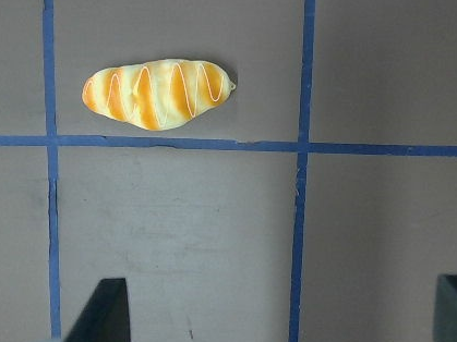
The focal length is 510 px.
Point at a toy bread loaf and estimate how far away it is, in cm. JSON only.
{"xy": [157, 94], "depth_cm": 44.3}
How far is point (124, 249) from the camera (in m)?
0.51
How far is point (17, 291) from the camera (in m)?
0.52
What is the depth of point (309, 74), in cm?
47.4
